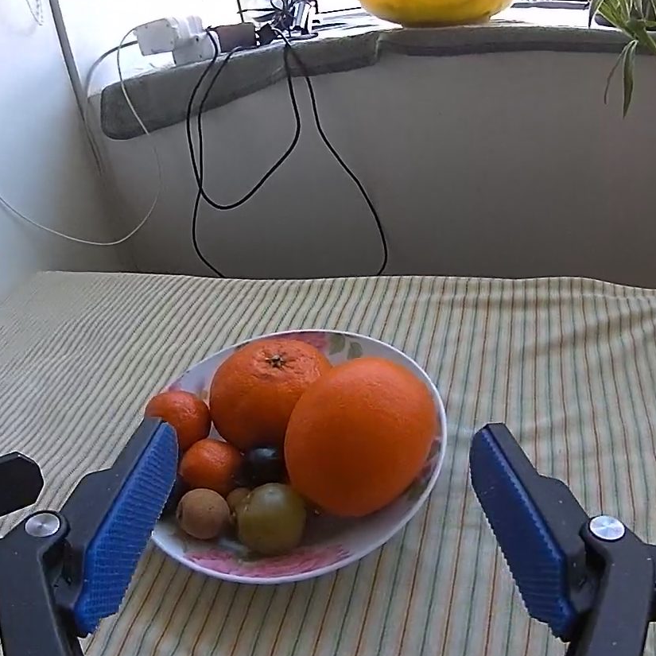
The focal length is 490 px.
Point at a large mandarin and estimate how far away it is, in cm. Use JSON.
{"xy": [267, 391], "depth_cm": 25.0}
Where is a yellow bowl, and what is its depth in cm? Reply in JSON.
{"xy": [436, 1], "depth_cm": 43.5}
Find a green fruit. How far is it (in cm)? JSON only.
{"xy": [271, 516], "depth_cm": 20.2}
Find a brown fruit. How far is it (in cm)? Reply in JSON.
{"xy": [203, 512], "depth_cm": 21.2}
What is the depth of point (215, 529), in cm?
21.2
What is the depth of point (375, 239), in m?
0.620
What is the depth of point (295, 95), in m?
0.534
